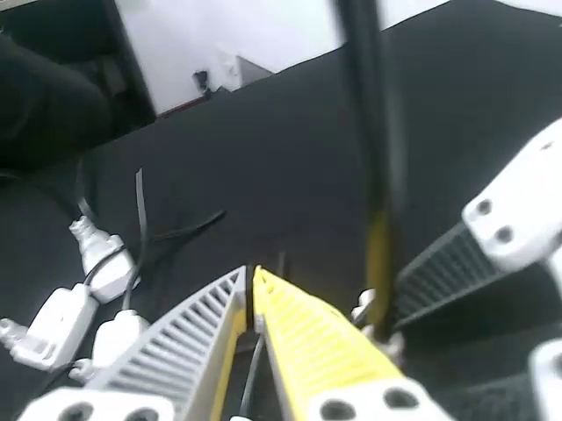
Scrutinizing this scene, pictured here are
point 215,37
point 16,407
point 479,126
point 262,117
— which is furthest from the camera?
point 215,37

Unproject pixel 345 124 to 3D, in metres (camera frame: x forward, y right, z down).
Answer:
(0.411, 0.076, -0.083)

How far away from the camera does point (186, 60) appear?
1.45 m

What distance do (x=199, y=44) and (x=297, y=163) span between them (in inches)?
45.84

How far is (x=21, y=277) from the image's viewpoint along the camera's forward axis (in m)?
0.32

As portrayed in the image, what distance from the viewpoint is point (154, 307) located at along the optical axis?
286 mm

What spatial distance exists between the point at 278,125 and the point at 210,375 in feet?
1.17

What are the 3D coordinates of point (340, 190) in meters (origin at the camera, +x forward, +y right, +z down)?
(0.346, 0.059, -0.013)

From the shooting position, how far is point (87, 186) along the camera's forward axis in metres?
0.39

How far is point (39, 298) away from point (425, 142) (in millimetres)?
353

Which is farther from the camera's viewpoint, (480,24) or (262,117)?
(480,24)

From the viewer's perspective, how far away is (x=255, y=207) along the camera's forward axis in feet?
1.13

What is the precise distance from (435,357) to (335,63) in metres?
0.38

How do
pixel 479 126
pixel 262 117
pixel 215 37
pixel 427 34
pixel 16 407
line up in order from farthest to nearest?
1. pixel 215 37
2. pixel 427 34
3. pixel 262 117
4. pixel 479 126
5. pixel 16 407

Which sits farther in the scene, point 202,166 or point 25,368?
point 202,166

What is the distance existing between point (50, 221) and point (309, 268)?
0.24 metres

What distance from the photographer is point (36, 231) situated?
0.36m

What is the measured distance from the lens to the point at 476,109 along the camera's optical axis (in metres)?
0.40

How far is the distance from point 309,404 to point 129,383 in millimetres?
36

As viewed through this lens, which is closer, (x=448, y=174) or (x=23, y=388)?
(x=23, y=388)

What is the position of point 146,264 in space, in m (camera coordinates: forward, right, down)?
(0.315, -0.099, 0.046)

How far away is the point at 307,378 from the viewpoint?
8.1 centimetres

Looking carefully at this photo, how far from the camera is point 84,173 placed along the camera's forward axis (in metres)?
0.41
